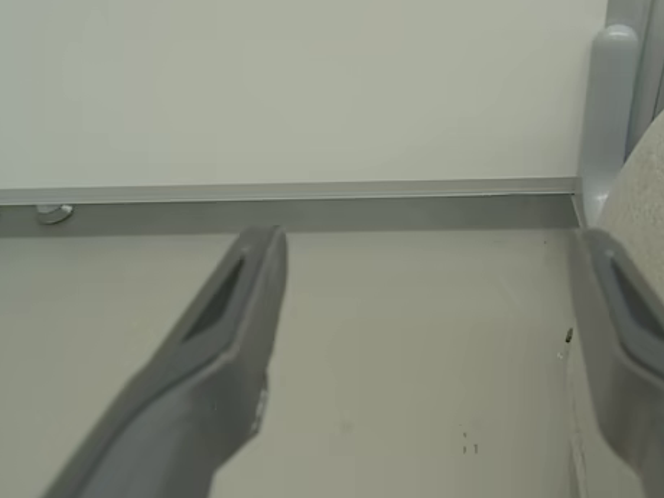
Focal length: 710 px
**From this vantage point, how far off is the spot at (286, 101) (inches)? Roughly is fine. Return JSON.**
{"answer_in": 25}

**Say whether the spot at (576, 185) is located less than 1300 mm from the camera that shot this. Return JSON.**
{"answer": true}

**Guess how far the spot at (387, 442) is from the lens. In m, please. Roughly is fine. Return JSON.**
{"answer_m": 0.55}

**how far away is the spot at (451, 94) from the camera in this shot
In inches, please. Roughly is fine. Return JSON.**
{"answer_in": 24}

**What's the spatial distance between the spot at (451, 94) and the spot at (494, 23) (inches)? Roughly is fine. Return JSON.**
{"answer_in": 3}

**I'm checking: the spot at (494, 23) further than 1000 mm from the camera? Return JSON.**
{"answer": false}

